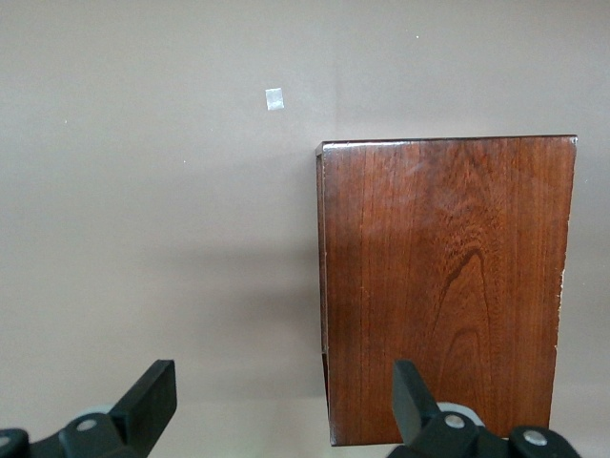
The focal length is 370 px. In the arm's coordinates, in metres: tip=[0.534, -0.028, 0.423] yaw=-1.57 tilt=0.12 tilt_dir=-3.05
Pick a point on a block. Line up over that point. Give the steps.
Block: at (443, 231)
Where the gripper would land: (298, 216)
Error right in the picture ≈ 0.152 m
Error up in the picture ≈ 0.017 m, after correcting for the viewing angle (in raw pixels, the point is below the landing spot)
Picture right, in the arm's axes = (cos(yaw), sin(yaw)) = (cos(-1.57), sin(-1.57)) = (0.001, -1.000)
Picture up, in the arm's axes = (-sin(yaw), cos(yaw)) = (1.000, 0.001)
Move = error right · picture right + error up · picture up = 0.152 · (0.001, -1.000) + 0.017 · (1.000, 0.001) = (0.017, -0.152) m
Target = tip + move = (0.534, -0.028) + (0.017, -0.152) = (0.551, -0.180) m
Distance to move = √(0.017² + (-0.152)²) = 0.153 m
Lined up to begin with (within 0.02 m)? 0.153 ≥ 0.02, so no
